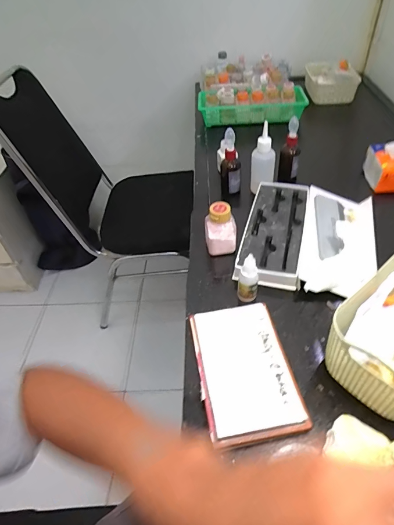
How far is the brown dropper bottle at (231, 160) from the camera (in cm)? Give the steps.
Edges: (230, 127), (230, 200)
Physical size ~ 15.2 cm
Size in pixels = 200 - 127 = 73 px
Focal length ~ 340 px
Depth = focal length * physical size / size in pixels = 340 * 15.2 / 73 = 70.8 cm
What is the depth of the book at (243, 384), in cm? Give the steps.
Edges: (232, 308), (264, 440)
Physical size ~ 15.0 cm
Size in pixels = sqrt((264 - 232)**2 + (440 - 308)**2) = 136 px
Depth = focal length * physical size / size in pixels = 340 * 15.0 / 136 = 37.5 cm
